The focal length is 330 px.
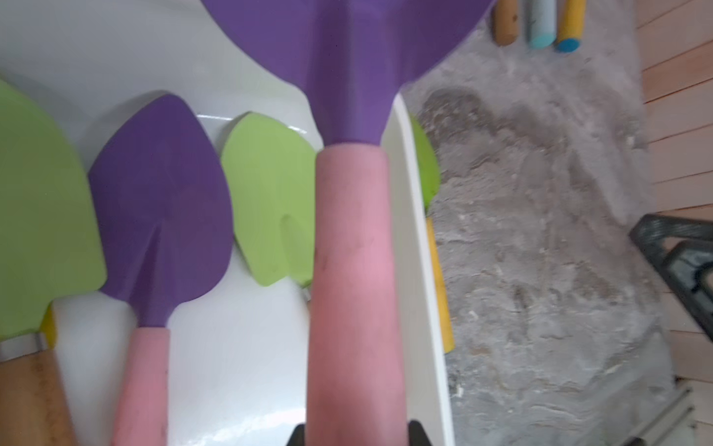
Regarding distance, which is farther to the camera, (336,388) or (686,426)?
(686,426)

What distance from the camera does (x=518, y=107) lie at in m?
0.37

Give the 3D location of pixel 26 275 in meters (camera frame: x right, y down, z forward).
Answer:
(-0.132, 0.020, 0.134)

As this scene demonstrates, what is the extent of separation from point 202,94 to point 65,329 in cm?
12.8

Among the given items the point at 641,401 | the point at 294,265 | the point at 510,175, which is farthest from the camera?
the point at 641,401

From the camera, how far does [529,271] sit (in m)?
0.35

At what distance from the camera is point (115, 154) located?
166mm

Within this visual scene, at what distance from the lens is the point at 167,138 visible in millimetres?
174

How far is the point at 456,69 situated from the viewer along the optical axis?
321 millimetres

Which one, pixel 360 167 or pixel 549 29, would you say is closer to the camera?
pixel 360 167

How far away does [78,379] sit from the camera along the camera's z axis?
0.505 ft

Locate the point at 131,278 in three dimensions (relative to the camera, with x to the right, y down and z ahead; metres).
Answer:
(-0.111, 0.026, 0.165)

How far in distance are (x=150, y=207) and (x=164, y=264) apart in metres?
0.03

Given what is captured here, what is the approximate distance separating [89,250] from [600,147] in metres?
0.56

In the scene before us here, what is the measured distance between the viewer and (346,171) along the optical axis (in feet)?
0.31

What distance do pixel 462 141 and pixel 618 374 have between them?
1.251 ft

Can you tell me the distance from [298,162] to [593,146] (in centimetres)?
43.1

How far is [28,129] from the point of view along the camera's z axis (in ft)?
0.45

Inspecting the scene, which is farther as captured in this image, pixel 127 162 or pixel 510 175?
pixel 510 175

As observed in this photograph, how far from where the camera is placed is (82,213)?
146 millimetres

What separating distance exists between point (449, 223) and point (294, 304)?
157mm

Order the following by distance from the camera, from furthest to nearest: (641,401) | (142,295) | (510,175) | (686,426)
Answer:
(686,426) → (641,401) → (510,175) → (142,295)

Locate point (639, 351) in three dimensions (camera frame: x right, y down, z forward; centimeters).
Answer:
(41.5, 17.7, 46.5)
